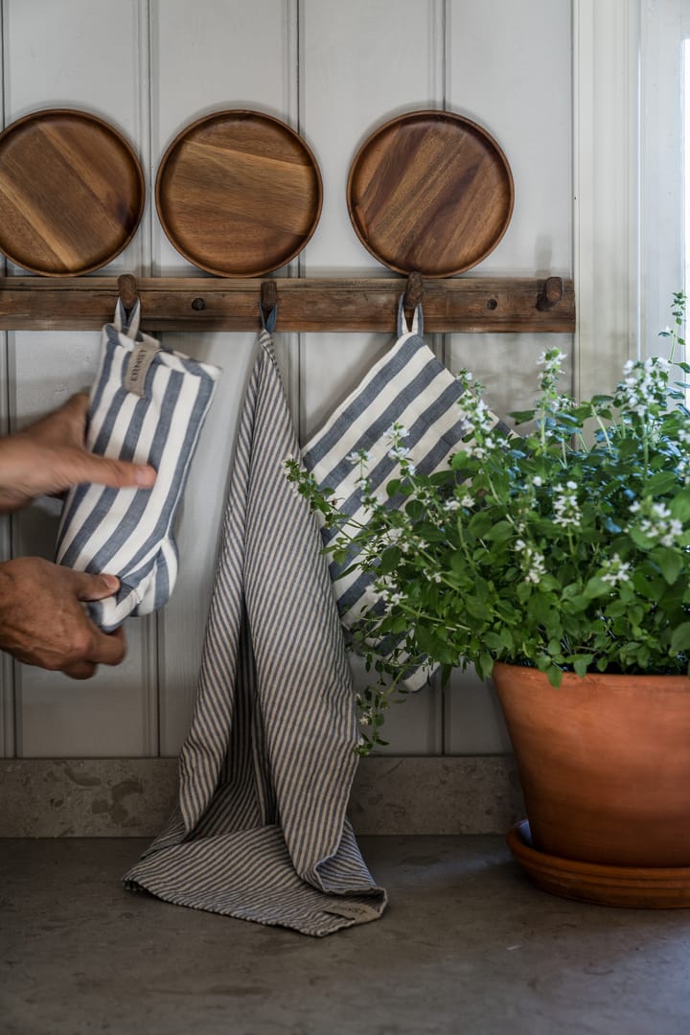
### the wood grain plate at pixel (430, 194), width
(in m) Digits only.
0.20

### I'd like to know the width of the round wooden plate at pixel (239, 193). (in m) Digits only.
0.20

### The striped pot holder at pixel (367, 427): how wide, in m? Digits only.
0.22

### how far away is the round wooden plate at pixel (239, 193) from the wood grain plate at pixel (430, 194)
(in m) Digits only.
0.23

### How long is the hanging kitchen towel at pixel (269, 712), as best you can tell, in m? Digits only.
0.67

### how long the striped pot holder at pixel (367, 427) is, in m? Digits only.
0.39

